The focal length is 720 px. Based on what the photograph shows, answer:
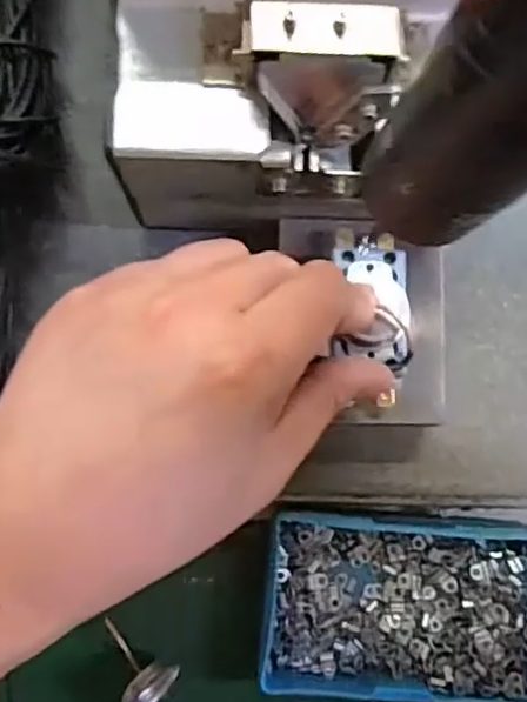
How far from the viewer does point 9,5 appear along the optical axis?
0.933ft

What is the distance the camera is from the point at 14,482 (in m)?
0.196

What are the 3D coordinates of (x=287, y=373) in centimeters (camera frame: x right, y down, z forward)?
(0.7, 0.6, 19.4)

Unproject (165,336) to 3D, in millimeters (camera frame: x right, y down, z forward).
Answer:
(-26, -4, 192)

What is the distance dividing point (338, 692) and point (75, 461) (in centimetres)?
16.4

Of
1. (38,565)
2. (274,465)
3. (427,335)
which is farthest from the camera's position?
(427,335)

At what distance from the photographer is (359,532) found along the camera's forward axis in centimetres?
30.9

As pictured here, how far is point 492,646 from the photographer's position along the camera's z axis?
0.978ft

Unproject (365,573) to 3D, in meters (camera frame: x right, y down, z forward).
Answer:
(0.044, 0.096, 0.312)

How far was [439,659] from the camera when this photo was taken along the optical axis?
30.3 centimetres

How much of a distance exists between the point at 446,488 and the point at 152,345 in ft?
0.524

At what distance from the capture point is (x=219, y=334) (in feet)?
0.620

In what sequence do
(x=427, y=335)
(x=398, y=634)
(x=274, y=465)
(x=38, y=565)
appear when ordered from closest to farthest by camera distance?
(x=38, y=565), (x=274, y=465), (x=427, y=335), (x=398, y=634)

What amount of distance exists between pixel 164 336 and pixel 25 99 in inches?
5.79

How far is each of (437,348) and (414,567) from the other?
0.100 m

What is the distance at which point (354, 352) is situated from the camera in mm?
255

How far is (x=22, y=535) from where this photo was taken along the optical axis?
190 millimetres

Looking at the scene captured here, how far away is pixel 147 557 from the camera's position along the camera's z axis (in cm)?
19.7

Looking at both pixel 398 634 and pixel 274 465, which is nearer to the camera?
pixel 274 465

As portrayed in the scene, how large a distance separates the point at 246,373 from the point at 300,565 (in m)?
0.148

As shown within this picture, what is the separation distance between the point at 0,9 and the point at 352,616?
0.287 meters

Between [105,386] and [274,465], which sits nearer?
[105,386]

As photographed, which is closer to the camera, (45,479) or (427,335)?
(45,479)
